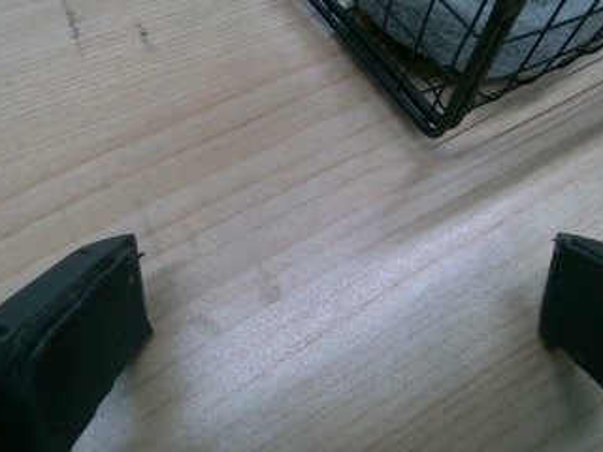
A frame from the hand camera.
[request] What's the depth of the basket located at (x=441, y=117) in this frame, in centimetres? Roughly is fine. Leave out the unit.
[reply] 10
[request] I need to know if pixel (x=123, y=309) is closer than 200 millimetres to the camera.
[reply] yep
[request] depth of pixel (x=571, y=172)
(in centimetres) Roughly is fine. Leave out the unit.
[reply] 12
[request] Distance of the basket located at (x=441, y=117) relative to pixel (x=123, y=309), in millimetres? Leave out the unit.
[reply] 86
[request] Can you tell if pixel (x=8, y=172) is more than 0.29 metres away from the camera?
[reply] nope
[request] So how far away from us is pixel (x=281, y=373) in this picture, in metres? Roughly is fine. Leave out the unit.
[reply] 0.09
